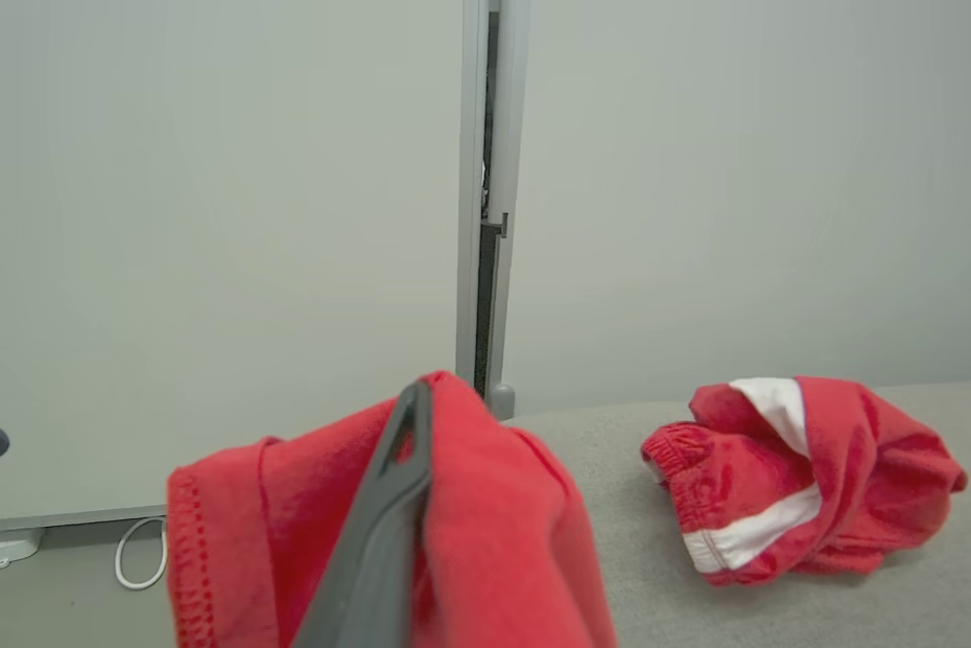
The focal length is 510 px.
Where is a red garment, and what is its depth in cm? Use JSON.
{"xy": [810, 477], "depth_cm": 26.5}
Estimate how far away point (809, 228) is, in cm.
76.5
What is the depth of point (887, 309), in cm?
85.6
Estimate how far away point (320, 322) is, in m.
0.708
